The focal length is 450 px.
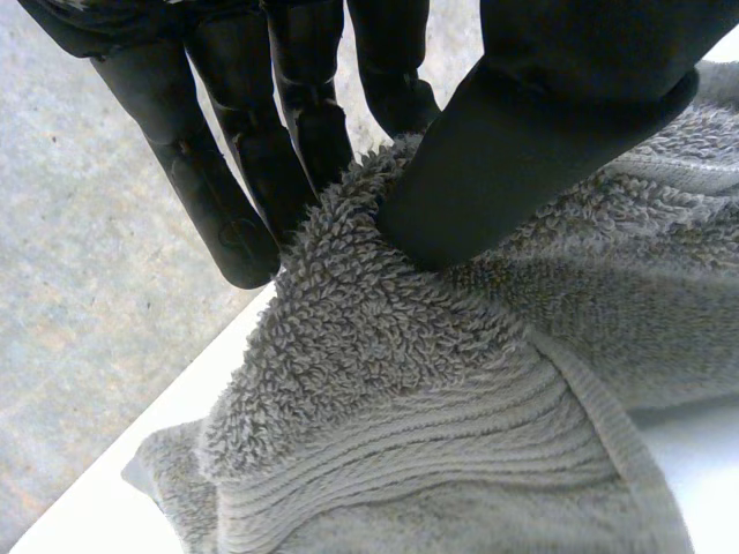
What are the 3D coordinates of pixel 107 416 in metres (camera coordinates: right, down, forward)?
(-0.351, 0.181, 0.601)

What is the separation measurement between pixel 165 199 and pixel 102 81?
15.8cm

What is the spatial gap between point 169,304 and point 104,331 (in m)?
0.086

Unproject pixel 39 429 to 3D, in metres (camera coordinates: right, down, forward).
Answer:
(-0.416, 0.188, 0.565)

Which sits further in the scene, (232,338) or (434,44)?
(434,44)

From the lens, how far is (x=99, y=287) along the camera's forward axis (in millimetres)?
581

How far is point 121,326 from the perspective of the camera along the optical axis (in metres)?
0.599

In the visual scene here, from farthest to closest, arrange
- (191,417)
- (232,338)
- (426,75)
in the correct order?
1. (426,75)
2. (232,338)
3. (191,417)

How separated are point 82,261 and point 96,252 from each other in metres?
0.019

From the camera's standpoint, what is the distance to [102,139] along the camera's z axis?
56.5 centimetres

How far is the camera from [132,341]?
1.990 ft

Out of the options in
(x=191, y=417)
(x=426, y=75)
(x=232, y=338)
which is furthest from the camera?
(x=426, y=75)

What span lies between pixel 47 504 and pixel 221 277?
0.362m

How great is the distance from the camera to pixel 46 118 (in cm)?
53.5

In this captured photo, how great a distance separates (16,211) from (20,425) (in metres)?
0.262

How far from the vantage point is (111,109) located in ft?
1.858

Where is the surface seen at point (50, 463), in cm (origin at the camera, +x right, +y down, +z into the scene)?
(-41.0, 23.4, 57.5)

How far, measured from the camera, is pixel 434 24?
79.7 centimetres

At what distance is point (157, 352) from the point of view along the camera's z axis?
624 mm

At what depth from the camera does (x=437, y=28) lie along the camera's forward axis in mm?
800

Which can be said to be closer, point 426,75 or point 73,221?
point 73,221

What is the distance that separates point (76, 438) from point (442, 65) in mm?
818

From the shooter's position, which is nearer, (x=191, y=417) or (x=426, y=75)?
(x=191, y=417)
